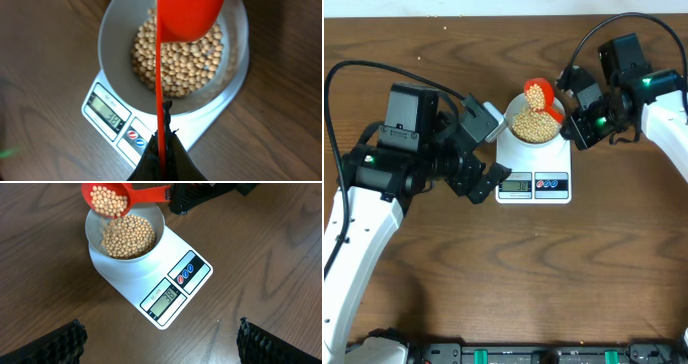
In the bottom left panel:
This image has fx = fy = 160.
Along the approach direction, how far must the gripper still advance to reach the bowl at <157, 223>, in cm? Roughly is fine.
22 centimetres
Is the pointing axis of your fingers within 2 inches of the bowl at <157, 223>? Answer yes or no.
yes
